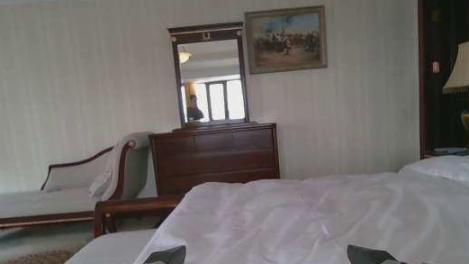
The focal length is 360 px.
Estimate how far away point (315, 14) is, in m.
3.566
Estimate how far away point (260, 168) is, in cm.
329.4
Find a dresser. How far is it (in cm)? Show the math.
Location: (191, 157)
Edge pixels: (154, 164), (276, 147)
Size in the image = √((276 − 154)² + (164 − 147)²) = 123 px
Actual size ≈ 113.7 cm
Depth = focal length × actual size ÷ size in the image = 360 × 113.7 ÷ 123 = 332.8 cm
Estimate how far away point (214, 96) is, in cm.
363.6
